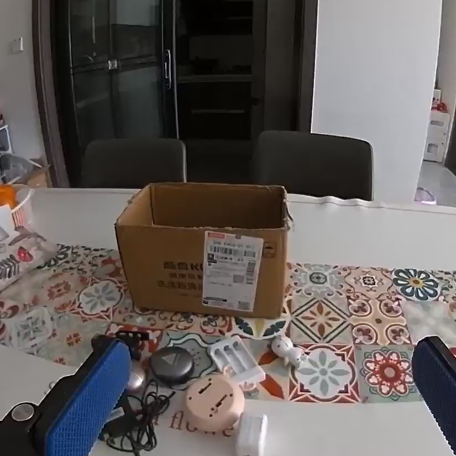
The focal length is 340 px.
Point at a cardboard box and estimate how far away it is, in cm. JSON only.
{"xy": [166, 234], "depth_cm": 43.6}
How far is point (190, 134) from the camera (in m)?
3.105
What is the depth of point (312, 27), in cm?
133.8
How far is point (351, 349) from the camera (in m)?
0.462
